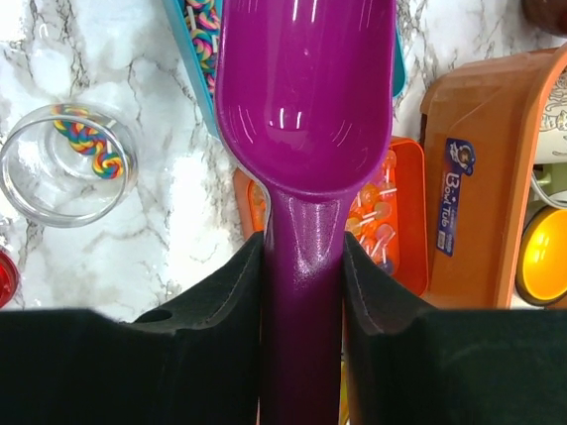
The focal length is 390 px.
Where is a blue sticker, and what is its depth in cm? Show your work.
Position in the image: (459, 152)
Endpoints: (449, 256), (462, 139)
Apparent size = √((462 - 449)² + (256 - 139)²) = 118 px
Physical size ≈ 11.9 cm
Depth = focal length · physical size / apparent size = 390 · 11.9 / 118 = 39.3 cm
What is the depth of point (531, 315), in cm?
3.4
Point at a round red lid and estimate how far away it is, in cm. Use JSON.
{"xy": [10, 276], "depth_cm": 31.3}
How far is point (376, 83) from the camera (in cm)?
13.5
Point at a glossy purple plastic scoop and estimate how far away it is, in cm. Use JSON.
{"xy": [304, 92], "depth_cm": 13.5}
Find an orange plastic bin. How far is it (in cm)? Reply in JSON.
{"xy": [488, 103], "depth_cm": 34.5}
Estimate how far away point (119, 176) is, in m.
0.337
